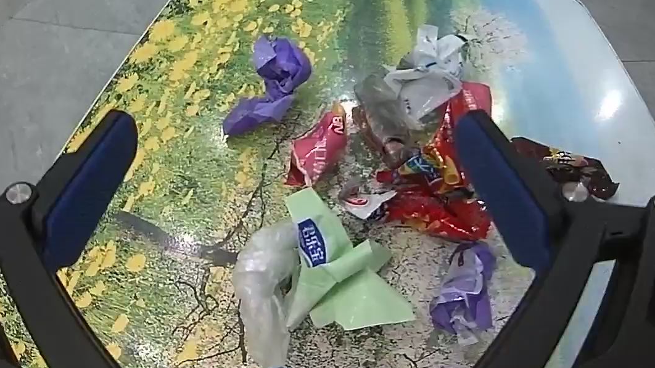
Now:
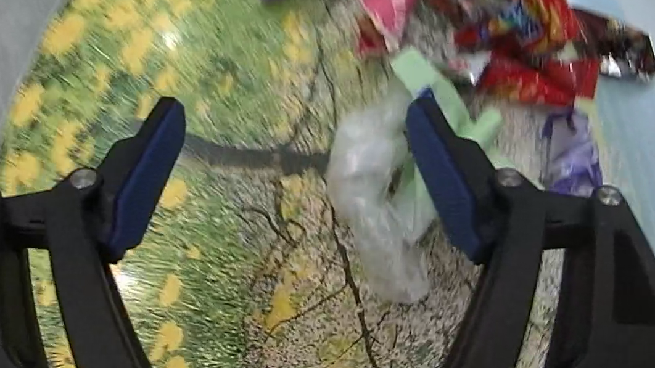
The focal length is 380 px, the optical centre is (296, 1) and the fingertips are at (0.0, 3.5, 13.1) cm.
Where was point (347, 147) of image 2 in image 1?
[251, 252]
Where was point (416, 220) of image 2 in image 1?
[292, 314]
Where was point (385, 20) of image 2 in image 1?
[307, 162]
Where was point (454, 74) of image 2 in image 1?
[346, 210]
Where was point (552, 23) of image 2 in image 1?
[447, 173]
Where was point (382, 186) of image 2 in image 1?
[268, 284]
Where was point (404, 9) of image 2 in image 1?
[326, 153]
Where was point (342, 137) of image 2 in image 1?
[251, 245]
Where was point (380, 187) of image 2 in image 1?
[267, 284]
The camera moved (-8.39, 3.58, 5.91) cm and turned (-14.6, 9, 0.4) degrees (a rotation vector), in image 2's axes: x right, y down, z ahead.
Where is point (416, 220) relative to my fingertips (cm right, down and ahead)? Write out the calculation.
Same point in image 1: (292, 314)
Lens distortion: too large to triangulate
Depth by eye ≈ 14.3 cm
Right of the camera ≈ 5.4 cm
Down from the camera ≈ 9.8 cm
Offset = (right, down, depth) − fingertips = (5.4, 9.8, 14.3) − (0.0, 3.5, 13.1) = (5.4, 6.3, 1.2) cm
Between the fingers? no
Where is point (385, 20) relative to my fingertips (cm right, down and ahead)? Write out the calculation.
Same point in image 1: (307, 162)
Lens distortion: small
With the camera's turn undone = (307, 162) rotated by (14.6, -9, -0.4) degrees = (249, 58)
Disparity in x = 249 − 385 = -136 px
Pixels from centre = 249 − 296 = -47 px
Depth = (focal length × move right − pixels from centre × move ahead) / disparity = (380 × (-8.39) − (-47) × 5.91) / (-136) = (-3188.2 − (-277.77)) / (-136) = -2910.43 / (-136) = 21.4 cm
Right of the camera = (x − centre x) × depth / focal length = (385 − 296) × 21.4 / 380 = 5.0 cm
Down from the camera = (y − centre y) × depth / focal length = (20 − 1) × 21.4 / 380 = 1.1 cm
Offset = (right, down, depth) − fingertips = (5.0, 1.1, 21.4) − (0.0, 3.5, 13.1) = (5.0, -2.4, 8.3) cm
Between the fingers? no
